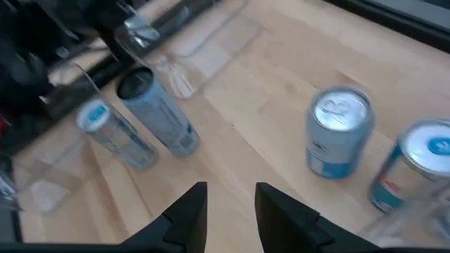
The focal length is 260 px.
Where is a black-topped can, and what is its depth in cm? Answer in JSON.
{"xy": [144, 96], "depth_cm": 31.6}
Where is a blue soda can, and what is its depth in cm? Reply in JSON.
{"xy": [340, 120], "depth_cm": 24.7}
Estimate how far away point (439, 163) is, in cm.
19.5
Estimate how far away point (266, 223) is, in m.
0.091
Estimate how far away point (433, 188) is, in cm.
21.2
